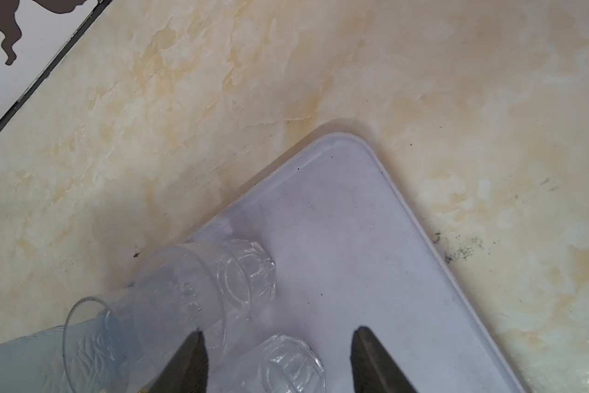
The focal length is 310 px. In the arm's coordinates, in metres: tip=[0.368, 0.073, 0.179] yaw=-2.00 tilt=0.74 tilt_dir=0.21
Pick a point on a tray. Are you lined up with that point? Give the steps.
Tray: at (360, 265)
Where the gripper would land if lowered vertically: (377, 259)
Error right in the picture ≈ -0.014 m
Error up in the picture ≈ -0.006 m
Picture right, in the arm's axes = (cos(yaw), sin(yaw)) = (cos(-2.00), sin(-2.00)) = (-0.416, -0.909)
Picture up, in the arm's axes = (-sin(yaw), cos(yaw)) = (0.909, -0.416)
Move = error right × picture right + error up × picture up = -0.014 × (-0.416, -0.909) + (-0.006) × (0.909, -0.416) = (0.000, 0.015) m
Target = tip + move = (0.368, 0.073) + (0.000, 0.015) = (0.368, 0.088) m
Distance to move = √(0.000² + 0.015²) = 0.015 m
Lined up (within 0.02 m)? 0.015 < 0.02, so yes
